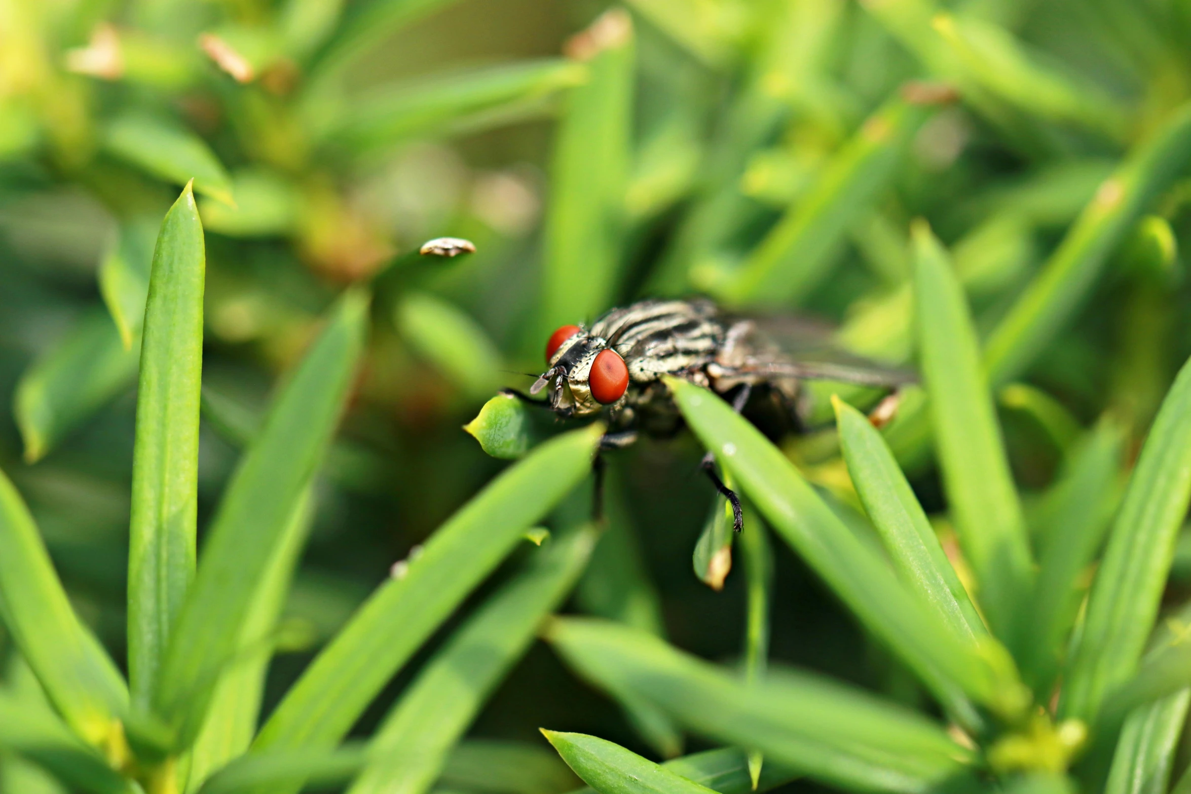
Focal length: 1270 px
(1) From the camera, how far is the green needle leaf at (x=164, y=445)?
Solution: ~3.5 cm
